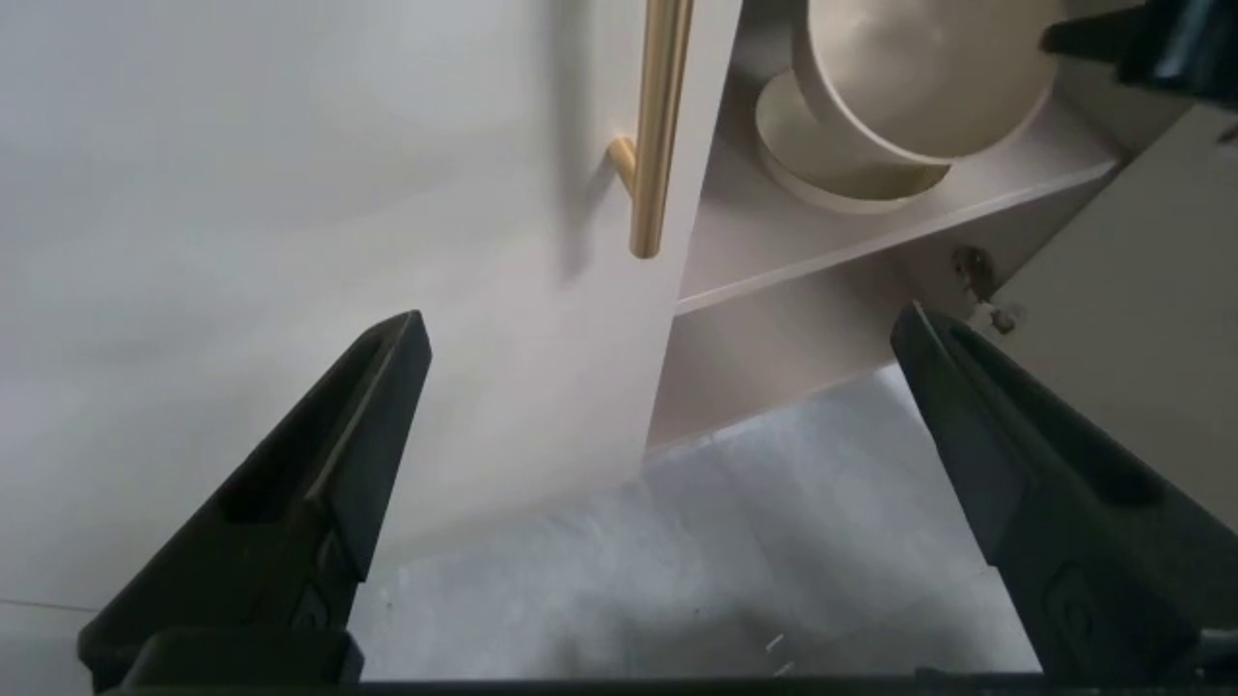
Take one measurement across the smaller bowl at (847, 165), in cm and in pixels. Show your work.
Real size ≈ 12.6 cm
Edges: (756, 111), (907, 202)
Size in pixels = sqrt((907 - 756)^2 + (202 - 111)^2) = 176 px
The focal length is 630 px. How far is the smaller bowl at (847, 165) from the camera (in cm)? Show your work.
Depth = focal length * real size / size in pixels = 630 * 12.6 / 176 = 45.1 cm
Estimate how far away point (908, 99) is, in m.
0.41
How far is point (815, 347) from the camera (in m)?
0.70
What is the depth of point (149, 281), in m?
0.18
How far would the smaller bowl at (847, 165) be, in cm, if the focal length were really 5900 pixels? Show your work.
Depth = focal length * real size / size in pixels = 5900 * 12.6 / 176 = 422.4 cm
